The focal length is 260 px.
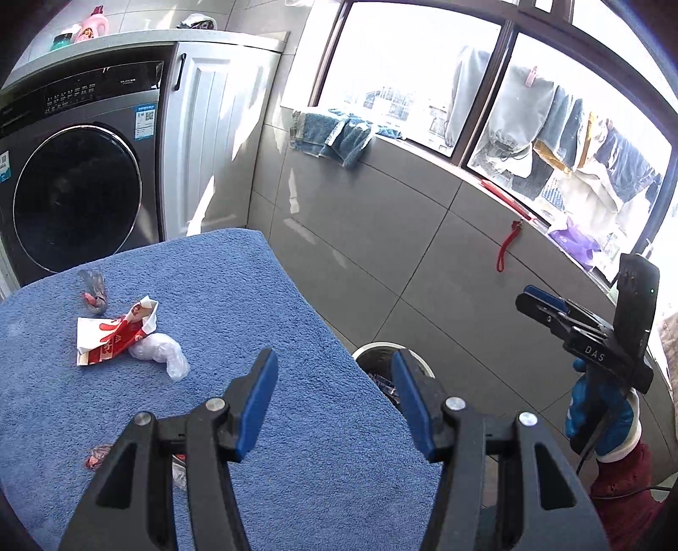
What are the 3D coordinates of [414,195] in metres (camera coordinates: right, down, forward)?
(0.201, -0.228, 0.612)

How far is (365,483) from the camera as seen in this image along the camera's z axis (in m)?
0.22

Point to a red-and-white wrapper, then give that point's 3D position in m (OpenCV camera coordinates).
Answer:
(114, 334), at (-0.266, 0.059, 0.224)

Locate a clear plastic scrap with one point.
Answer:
(158, 354)

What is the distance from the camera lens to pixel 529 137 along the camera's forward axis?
0.61m

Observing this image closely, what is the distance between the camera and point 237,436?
6.6 cm

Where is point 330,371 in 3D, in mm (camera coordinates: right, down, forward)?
(-6, 111, 321)

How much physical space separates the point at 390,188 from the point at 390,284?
0.926 feet

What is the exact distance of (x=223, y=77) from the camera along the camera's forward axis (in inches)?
23.50

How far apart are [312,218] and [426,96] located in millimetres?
567

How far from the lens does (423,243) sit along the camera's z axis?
64.8 centimetres

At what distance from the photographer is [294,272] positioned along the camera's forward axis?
3.458 ft

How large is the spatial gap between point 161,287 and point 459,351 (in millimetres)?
741

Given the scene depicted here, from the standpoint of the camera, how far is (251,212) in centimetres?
110.5

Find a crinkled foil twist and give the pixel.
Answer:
[94,292]

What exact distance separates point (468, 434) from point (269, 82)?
3.549 feet

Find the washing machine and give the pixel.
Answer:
(76, 190)

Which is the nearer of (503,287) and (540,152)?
(503,287)

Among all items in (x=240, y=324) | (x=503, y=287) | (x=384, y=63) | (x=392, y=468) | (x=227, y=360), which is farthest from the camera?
(x=384, y=63)

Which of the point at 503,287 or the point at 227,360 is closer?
the point at 227,360

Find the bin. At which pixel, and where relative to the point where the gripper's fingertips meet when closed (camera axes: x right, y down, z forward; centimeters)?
[373, 348], offset (9.7, 12.4, 51.3)

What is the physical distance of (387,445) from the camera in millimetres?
261

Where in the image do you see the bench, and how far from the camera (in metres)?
(293, 296), 0.399 metres
